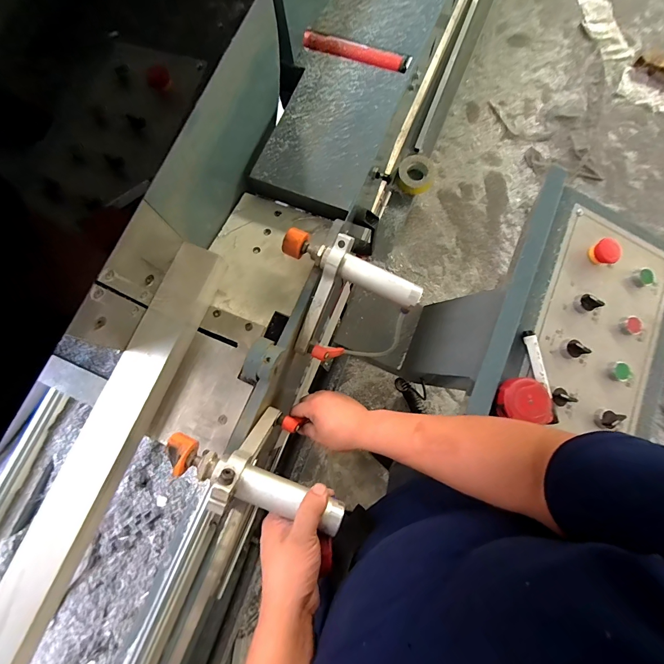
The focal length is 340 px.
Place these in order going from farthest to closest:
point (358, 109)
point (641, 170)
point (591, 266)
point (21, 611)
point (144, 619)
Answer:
point (641, 170), point (144, 619), point (358, 109), point (591, 266), point (21, 611)

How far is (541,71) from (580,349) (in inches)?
86.80

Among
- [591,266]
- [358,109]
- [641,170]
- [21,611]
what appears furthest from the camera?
[641,170]

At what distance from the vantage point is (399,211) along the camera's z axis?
1308 millimetres

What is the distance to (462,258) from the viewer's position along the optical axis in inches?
59.16

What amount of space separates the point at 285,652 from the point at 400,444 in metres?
0.23

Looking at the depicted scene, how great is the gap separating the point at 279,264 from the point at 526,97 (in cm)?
209.6

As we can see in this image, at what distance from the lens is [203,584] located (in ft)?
2.58

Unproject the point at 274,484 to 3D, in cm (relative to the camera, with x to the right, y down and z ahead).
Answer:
(-6.4, 16.9, 37.9)

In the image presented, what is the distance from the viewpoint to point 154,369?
0.49m

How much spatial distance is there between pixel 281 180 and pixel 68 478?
52.6 cm

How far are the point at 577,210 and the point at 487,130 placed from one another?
5.065 feet

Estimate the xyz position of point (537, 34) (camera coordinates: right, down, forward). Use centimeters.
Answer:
(122.8, -178.1, 205.0)

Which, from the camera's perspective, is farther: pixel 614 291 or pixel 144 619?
pixel 144 619

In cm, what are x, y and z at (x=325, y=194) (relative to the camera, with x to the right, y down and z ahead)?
(-1.1, -22.5, 56.2)

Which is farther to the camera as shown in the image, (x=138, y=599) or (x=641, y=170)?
(x=641, y=170)

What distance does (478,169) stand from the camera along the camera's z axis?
1.69 metres

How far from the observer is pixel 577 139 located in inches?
70.55

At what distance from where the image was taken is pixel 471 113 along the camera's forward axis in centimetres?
180.6

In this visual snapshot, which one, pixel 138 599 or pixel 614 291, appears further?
pixel 138 599

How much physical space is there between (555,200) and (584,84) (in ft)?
7.21

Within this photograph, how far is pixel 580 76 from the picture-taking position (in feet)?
6.46

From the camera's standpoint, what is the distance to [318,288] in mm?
508
